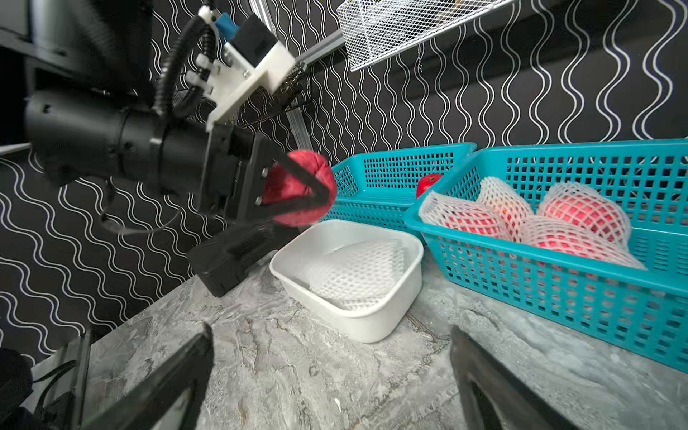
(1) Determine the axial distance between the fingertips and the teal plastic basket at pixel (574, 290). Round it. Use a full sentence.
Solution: The axial distance from the jaws to the teal plastic basket at pixel (574, 290) is 10 cm.
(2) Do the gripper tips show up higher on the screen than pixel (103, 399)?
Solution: Yes.
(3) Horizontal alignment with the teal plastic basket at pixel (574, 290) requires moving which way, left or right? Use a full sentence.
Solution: Relative to my fingers, the teal plastic basket at pixel (574, 290) is on my right.
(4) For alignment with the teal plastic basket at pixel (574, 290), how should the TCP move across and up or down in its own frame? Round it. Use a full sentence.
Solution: To center the teal plastic basket at pixel (574, 290) on the tool axis, the gripper moves 21 cm to the right and 7 cm down.
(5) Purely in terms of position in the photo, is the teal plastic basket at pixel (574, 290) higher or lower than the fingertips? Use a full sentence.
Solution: The teal plastic basket at pixel (574, 290) is higher in the photo.
